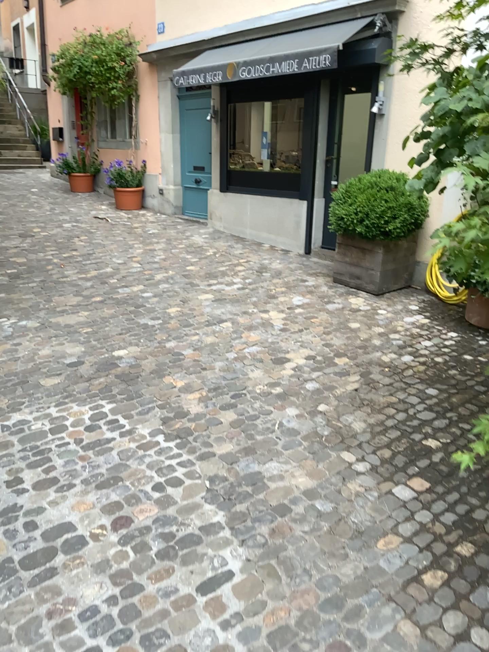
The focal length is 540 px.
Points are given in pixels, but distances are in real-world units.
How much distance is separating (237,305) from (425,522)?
112 inches

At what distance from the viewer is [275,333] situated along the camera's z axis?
4.29 metres

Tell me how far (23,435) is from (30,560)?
0.92 metres

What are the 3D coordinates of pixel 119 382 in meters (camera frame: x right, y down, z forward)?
(-0.78, 0.40, 3.42)

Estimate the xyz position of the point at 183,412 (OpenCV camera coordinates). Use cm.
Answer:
(-34, 54, 311)

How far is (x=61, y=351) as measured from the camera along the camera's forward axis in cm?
382

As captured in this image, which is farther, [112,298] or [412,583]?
[112,298]

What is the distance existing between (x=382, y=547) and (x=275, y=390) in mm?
1388

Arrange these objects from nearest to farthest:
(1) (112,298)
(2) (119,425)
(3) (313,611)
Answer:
(3) (313,611)
(2) (119,425)
(1) (112,298)

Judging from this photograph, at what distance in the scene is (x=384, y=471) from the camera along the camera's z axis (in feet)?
8.66

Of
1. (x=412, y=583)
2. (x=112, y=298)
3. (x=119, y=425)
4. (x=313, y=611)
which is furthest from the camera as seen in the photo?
(x=112, y=298)

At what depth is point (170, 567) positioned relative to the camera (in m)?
2.02

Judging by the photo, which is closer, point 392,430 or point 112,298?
point 392,430

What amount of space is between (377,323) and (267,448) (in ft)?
7.03

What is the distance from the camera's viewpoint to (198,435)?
9.49ft

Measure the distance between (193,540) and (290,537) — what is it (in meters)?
0.39

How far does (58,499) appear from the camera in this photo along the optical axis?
2.36 m

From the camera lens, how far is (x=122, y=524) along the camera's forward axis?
223 centimetres

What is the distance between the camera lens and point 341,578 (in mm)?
2020

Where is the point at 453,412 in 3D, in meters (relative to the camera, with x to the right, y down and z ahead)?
(1.23, 0.55, 3.19)

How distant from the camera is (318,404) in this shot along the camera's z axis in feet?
10.7

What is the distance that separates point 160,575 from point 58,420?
1.27 m
